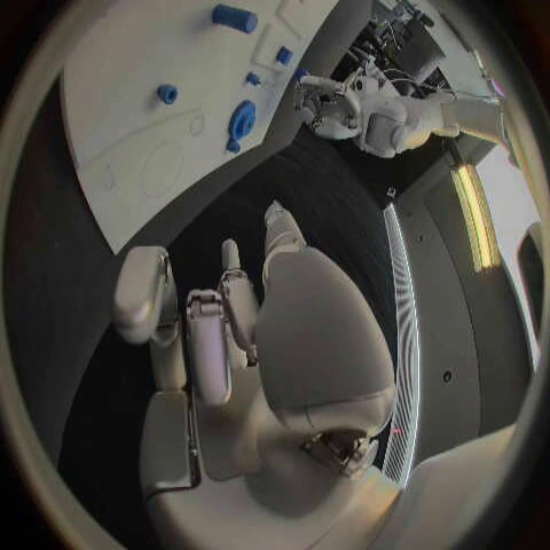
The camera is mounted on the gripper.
Tell me the distance between the camera and point x=392, y=266. A rough figure will do.
1.6 meters
Assess if point x=378, y=251 is at a larger distance from the camera than point x=288, y=119. (yes/no)
yes
Estimate how far from the lens point x=336, y=173 is. A rough figure will do.
1.8 meters
Could you work out the distance between point x=374, y=234 and point x=392, y=266? A rough figure will do.
0.4 meters
What's the range from the camera to point x=361, y=162? A rough figure will do.
2.1 meters
